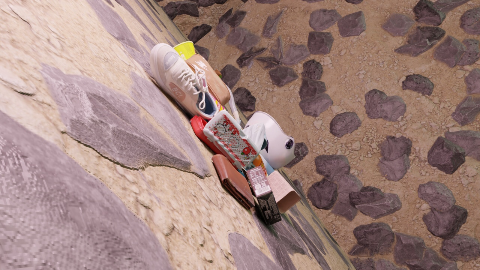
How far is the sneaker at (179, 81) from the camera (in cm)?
86.1
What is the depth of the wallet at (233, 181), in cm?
80.0
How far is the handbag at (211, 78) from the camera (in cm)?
121.1
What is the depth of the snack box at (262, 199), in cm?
88.7
